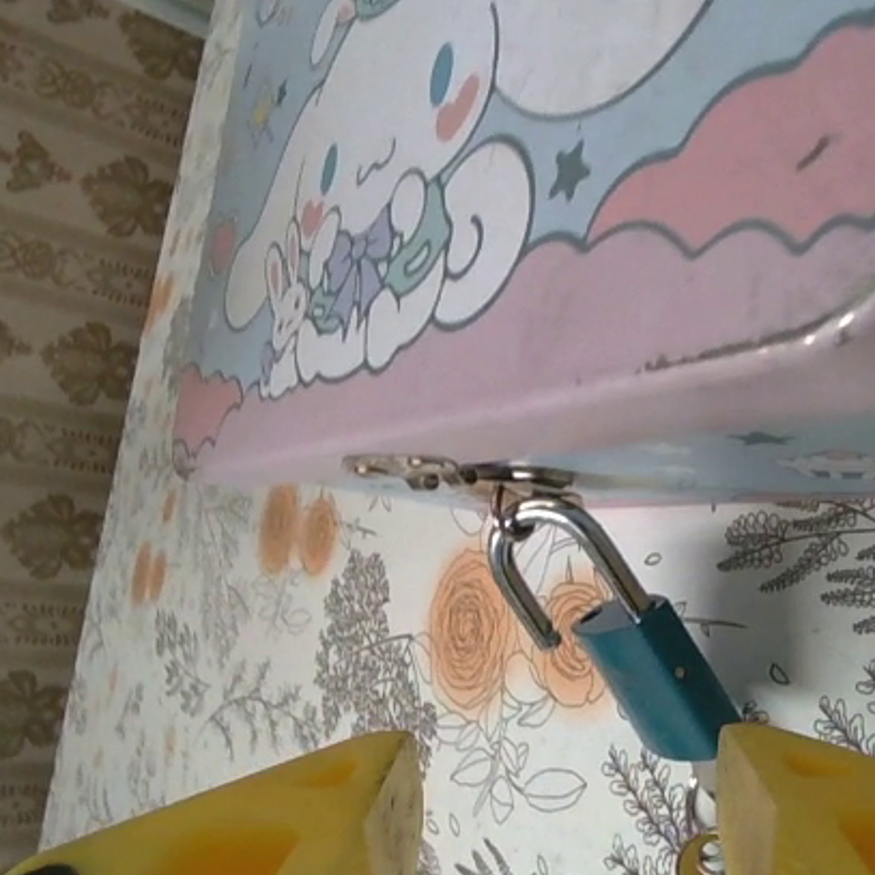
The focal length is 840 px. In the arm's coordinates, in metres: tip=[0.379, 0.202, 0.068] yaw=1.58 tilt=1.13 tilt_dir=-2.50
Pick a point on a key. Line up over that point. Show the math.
Key: at (699, 871)
Where the gripper would land: (851, 763)
Error right in the image ~ -0.031 m
Error up in the image ~ -0.017 m
Image right, in the arm's axes = (cos(yaw), sin(yaw)) = (cos(1.58), sin(1.58)) = (-0.009, 1.000)
Image up, in the arm's axes = (-sin(yaw), cos(yaw)) = (-1.000, -0.009)
Move = error right * image right + error up * image up = -0.031 * (-0.009, 1.000) + (-0.017) * (-1.000, -0.009) = (0.017, -0.031) m
New position = tip + move = (0.379, 0.202) + (0.017, -0.031) = (0.396, 0.171) m
Distance to move = sqrt(0.017**2 + (-0.031)**2) = 0.035 m
Lined up already (within 0.02 m)? 0.035 >= 0.02, so no
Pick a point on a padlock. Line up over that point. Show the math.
Padlock: at (656, 673)
Where the gripper would land: (851, 763)
Error right in the image ~ -0.015 m
Error up in the image ~ 0.013 m
Image right, in the arm's axes = (cos(yaw), sin(yaw)) = (cos(1.58), sin(1.58)) = (-0.009, 1.000)
Image up, in the arm's axes = (-sin(yaw), cos(yaw)) = (-1.000, -0.009)
Move = error right * image right + error up * image up = -0.015 * (-0.009, 1.000) + 0.013 * (-1.000, -0.009) = (-0.013, -0.015) m
New position = tip + move = (0.379, 0.202) + (-0.013, -0.015) = (0.366, 0.187) m
Distance to move = sqrt((-0.013)**2 + (-0.015)**2) = 0.01985 m
Lined up already (within 0.02 m)? 0.01985 < 0.02, so yes
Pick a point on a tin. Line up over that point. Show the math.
Tin: at (725, 254)
Where the gripper would land: (851, 763)
Error right in the image ~ 0.045 m, ignoring height (the point only appears left of the landing spot because of the viewpoint)
Error up in the image ~ 0.034 m
Image right, in the arm's axes = (cos(yaw), sin(yaw)) = (cos(1.58), sin(1.58)) = (-0.009, 1.000)
Image up, in the arm's axes = (-sin(yaw), cos(yaw)) = (-1.000, -0.009)
Move = error right * image right + error up * image up = 0.045 * (-0.009, 1.000) + 0.034 * (-1.000, -0.009) = (-0.034, 0.045) m
New position = tip + move = (0.379, 0.202) + (-0.034, 0.045) = (0.345, 0.247) m
Distance to move = sqrt((-0.034)**2 + 0.045**2) = 0.056 m
Lined up already (within 0.02 m)? 0.056 >= 0.02, so no
